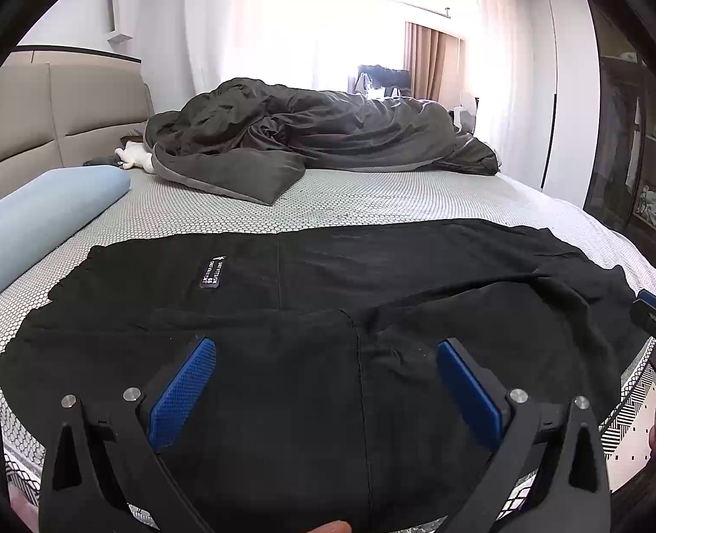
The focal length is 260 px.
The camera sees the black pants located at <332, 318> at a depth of 28 cm.
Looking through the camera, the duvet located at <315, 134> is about 97 cm away.
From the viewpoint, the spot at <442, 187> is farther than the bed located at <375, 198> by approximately 22 cm.
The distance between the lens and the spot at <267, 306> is 29 cm.
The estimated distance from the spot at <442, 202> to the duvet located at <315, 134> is 56 cm.
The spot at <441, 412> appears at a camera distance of 18 cm.
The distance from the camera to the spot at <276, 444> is 16 cm.
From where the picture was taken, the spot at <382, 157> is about 107 cm away.
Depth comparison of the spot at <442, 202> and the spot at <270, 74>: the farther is the spot at <270, 74>.
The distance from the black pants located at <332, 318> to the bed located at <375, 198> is 53 cm.
